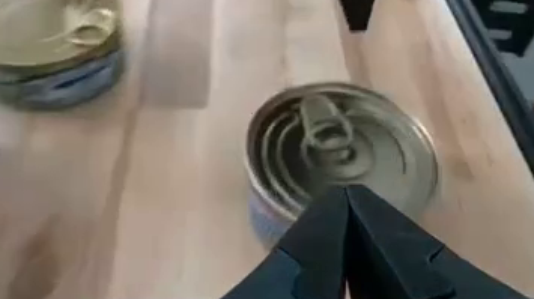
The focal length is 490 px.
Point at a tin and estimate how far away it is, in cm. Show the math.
Position in the image: (333, 137)
Edges: (248, 172), (429, 139)
Size in the image = √((429 − 248)² + (172 − 139)²) = 184 px
True size ≈ 8.2 cm
Depth = focal length × true size / size in the image = 490 × 8.2 / 184 = 21.8 cm
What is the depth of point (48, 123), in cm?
25.5
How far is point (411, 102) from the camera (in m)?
0.303
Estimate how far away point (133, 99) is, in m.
0.274
